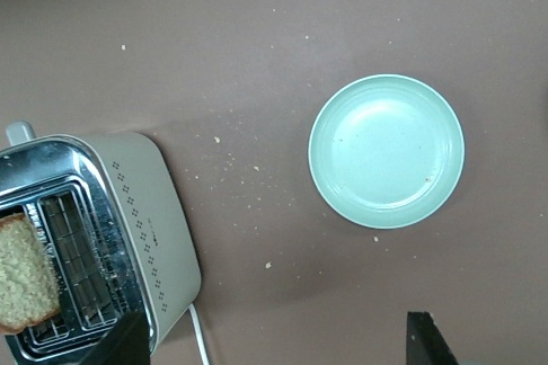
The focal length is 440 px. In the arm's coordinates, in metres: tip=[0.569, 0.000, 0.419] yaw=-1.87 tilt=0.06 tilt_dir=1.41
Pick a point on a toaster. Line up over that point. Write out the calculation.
Toaster: pixel (151, 241)
Where the gripper would land: (318, 173)
Offset right in the image ≈ -0.176 m
Offset up in the image ≈ -0.055 m
Image right, in the arm's axes = (cos(yaw), sin(yaw)) = (cos(-1.87), sin(-1.87)) = (-0.295, -0.956)
Image up, in the arm's axes = (-sin(yaw), cos(yaw)) = (0.956, -0.295)
Move = offset right × image right + offset up × image up = -0.176 × (-0.295, -0.956) + (-0.055) × (0.956, -0.295) = (-0.001, 0.184) m
Target = tip + move = (0.569, 0.000) + (-0.001, 0.184) = (0.568, 0.184) m
Length of the move = √((-0.001)² + 0.184²) = 0.184 m
Lined up already (within 0.02 m)? 0.184 ≥ 0.02, so no
